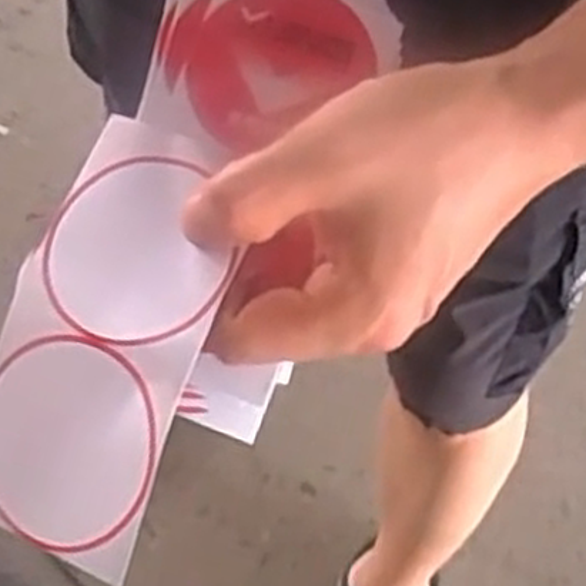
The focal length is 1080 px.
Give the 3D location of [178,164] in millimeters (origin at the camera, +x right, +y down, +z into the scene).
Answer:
(-39, -44, 365)

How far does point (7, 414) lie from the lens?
0.358 metres

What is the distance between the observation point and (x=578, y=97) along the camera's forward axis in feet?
1.093

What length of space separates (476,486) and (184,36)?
60.1 centimetres

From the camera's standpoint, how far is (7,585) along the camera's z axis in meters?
0.363

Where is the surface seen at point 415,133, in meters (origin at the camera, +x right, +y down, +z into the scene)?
(0.037, -0.048, 0.323)

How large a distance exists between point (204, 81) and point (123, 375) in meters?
0.108

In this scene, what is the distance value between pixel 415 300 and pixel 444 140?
0.169ft

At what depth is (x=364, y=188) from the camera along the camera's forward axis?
0.325 m

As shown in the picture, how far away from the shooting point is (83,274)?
14.05 inches

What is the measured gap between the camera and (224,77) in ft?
1.234

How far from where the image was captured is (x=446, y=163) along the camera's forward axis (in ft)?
1.070

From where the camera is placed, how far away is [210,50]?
1.243ft

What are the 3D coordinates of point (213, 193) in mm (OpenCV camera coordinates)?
(-24, -31, 327)

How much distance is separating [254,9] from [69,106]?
1.146 metres

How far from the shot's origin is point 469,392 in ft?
2.627

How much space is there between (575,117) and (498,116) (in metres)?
0.026
